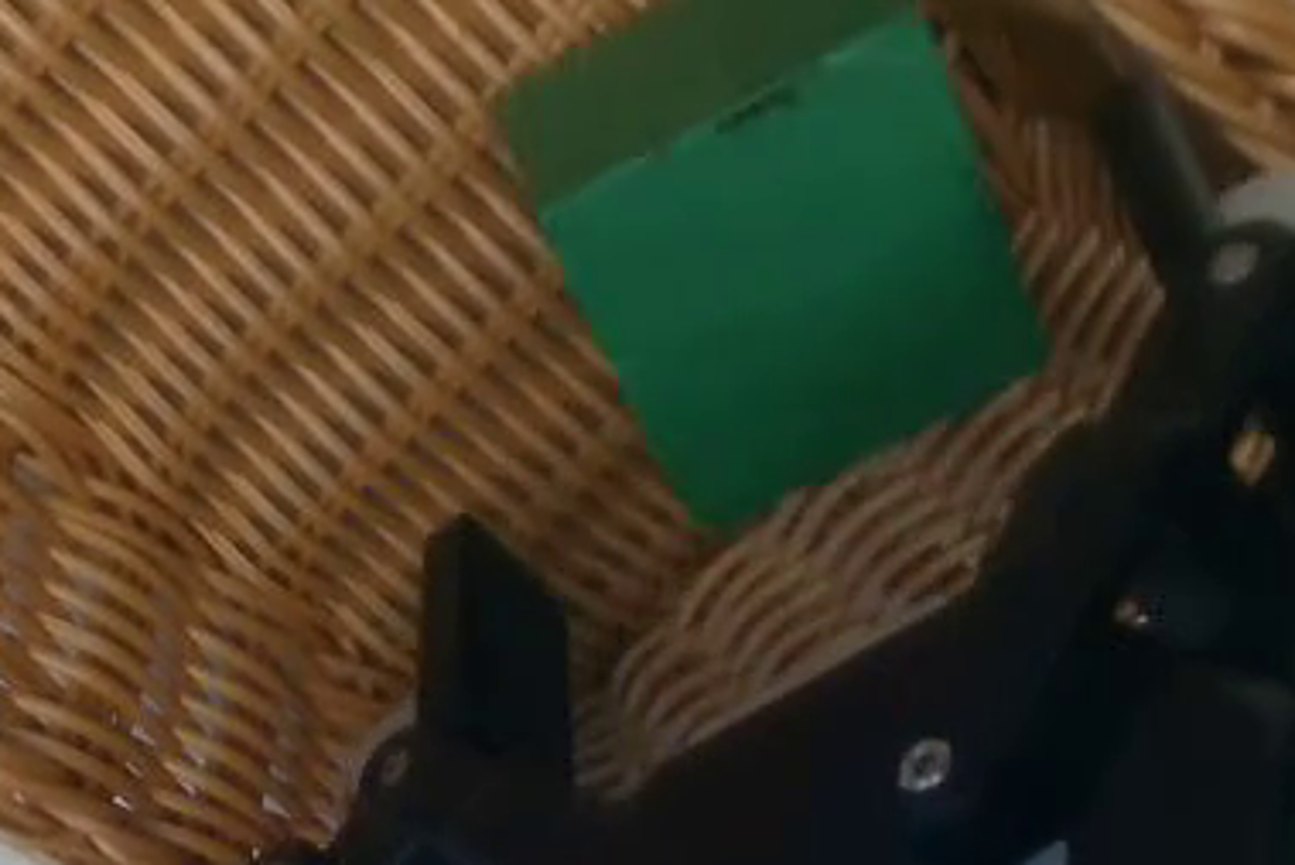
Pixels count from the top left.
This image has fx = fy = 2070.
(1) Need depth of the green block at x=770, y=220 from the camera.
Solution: Somewhere near 24.2 centimeters.
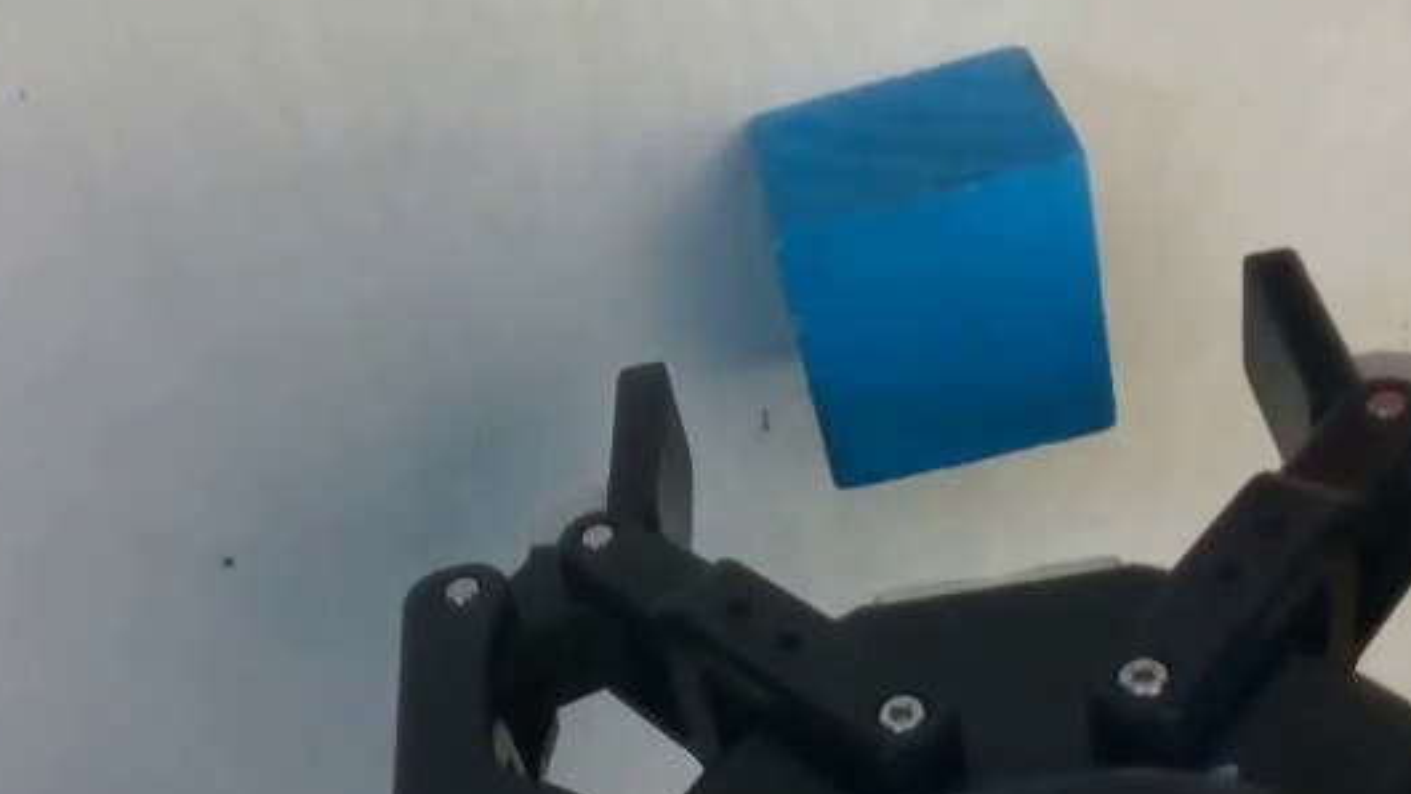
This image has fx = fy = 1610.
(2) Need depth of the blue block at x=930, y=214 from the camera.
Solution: Somewhere near 25.0 centimeters.
